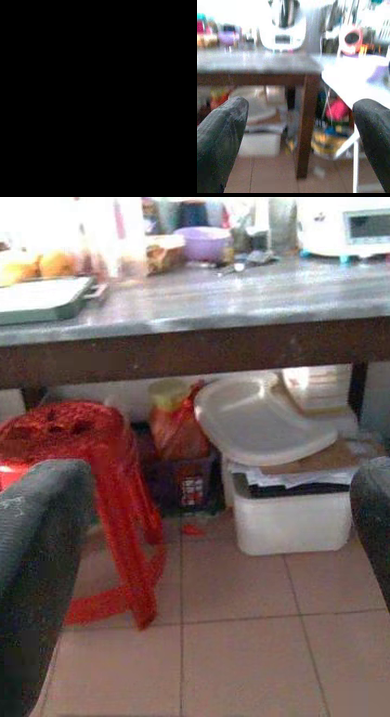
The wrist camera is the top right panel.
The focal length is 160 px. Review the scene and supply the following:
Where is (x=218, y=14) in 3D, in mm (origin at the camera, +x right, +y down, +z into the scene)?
(-529, -578, 1123)

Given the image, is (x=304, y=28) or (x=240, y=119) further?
(x=304, y=28)

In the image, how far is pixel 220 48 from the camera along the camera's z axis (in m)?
0.954

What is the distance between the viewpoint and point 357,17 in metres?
1.034

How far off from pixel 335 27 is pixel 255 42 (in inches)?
22.01

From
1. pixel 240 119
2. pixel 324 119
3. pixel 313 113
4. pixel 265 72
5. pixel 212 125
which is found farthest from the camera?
pixel 324 119

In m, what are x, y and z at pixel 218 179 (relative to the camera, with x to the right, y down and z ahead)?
(-0.030, 0.034, 0.065)

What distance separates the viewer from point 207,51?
0.863 m

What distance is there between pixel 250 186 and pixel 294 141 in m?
0.388

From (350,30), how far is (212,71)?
0.744 m

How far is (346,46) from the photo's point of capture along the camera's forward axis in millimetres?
952

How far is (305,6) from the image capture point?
1153mm

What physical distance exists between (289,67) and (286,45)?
0.379 meters

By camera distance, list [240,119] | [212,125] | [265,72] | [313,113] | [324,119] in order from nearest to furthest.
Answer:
[212,125]
[240,119]
[265,72]
[313,113]
[324,119]

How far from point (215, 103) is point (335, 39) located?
95.7 centimetres

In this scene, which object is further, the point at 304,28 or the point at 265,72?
the point at 304,28

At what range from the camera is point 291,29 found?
1.004m

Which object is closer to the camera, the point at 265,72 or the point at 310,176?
the point at 265,72

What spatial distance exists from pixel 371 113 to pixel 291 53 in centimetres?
87.2

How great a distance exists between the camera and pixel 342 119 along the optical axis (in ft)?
3.779

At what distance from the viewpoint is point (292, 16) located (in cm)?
99.8

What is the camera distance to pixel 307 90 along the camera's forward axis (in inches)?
28.41

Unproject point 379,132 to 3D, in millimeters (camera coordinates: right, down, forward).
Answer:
(38, 16, 73)
